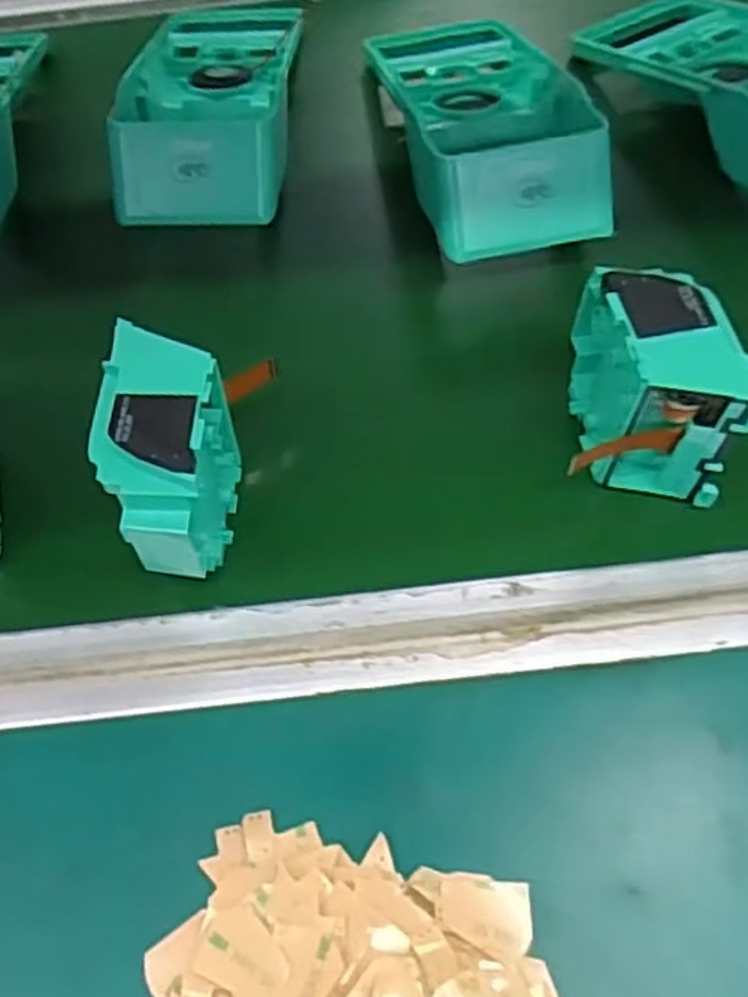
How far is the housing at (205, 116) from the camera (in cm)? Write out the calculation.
Edges: (207, 8), (207, 226)
Actual size ≈ 11.4 cm
Size in pixels = 226 - 8 = 218 px
Focal length ≈ 900 px
Depth = focal length * actual size / size in pixels = 900 * 11.4 / 218 = 47.1 cm
